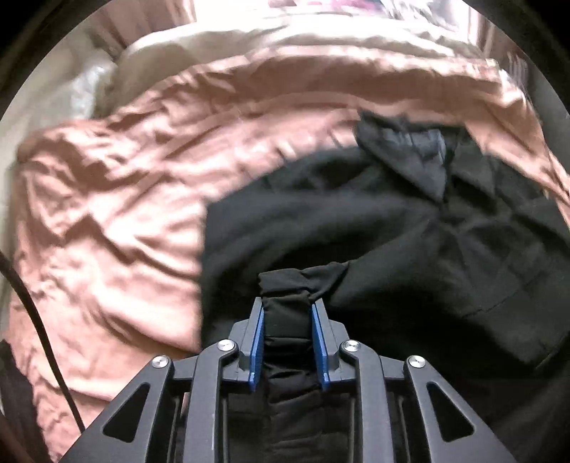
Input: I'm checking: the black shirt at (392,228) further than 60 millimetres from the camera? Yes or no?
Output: Yes
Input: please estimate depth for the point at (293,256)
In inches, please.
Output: 6.0 inches
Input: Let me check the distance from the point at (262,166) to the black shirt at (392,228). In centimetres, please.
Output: 16.2 centimetres
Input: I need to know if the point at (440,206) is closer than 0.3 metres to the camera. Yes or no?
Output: Yes
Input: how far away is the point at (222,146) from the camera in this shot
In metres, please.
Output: 0.280 metres
